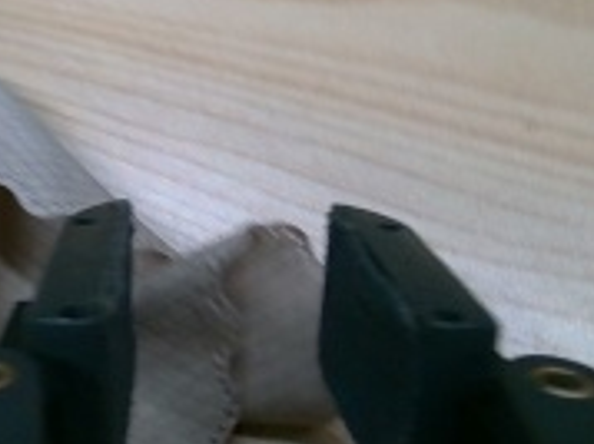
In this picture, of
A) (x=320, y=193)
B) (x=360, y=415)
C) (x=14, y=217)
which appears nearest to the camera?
(x=360, y=415)

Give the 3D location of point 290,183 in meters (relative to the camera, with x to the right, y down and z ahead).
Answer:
(-0.002, -0.007, 0.141)

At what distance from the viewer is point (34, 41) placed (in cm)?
15.8

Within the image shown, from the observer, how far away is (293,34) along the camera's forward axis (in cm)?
15.8

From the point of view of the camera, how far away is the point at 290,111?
0.488 ft

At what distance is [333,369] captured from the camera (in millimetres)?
89

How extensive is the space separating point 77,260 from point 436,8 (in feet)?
0.356

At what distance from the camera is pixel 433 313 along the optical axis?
0.074m

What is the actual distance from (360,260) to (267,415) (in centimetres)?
3.7

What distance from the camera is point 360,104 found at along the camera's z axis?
0.150 m

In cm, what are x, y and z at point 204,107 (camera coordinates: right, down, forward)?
(-2.0, -2.4, 14.9)

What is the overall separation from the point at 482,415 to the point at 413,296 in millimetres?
13

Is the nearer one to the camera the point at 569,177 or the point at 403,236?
the point at 403,236

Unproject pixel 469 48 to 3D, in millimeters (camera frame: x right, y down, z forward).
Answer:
(34, -35, 156)

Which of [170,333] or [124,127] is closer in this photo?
[170,333]

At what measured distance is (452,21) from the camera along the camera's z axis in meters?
0.159

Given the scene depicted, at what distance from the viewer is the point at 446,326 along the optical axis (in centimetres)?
7.3

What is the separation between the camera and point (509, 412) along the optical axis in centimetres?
6.9

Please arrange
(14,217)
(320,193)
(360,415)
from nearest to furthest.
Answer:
1. (360,415)
2. (14,217)
3. (320,193)

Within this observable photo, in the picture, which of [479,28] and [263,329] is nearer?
[263,329]

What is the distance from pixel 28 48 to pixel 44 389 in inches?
4.46

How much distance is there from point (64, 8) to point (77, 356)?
117mm
